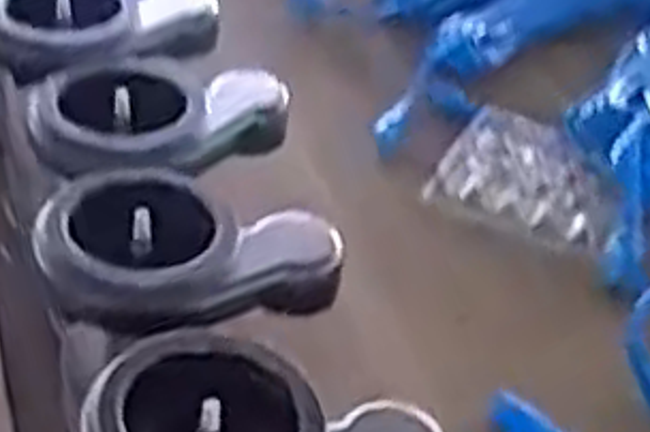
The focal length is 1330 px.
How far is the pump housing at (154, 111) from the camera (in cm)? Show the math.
Opposite edges: (21, 117), (289, 111)
Actual size ≈ 17.7 cm
Size in pixels = sqrt((289 - 21)^2 + (117 - 111)^2) = 268 px
Distance from the camera = focal length * actual size / size in pixels = 1330 * 17.7 / 268 = 87.8 cm
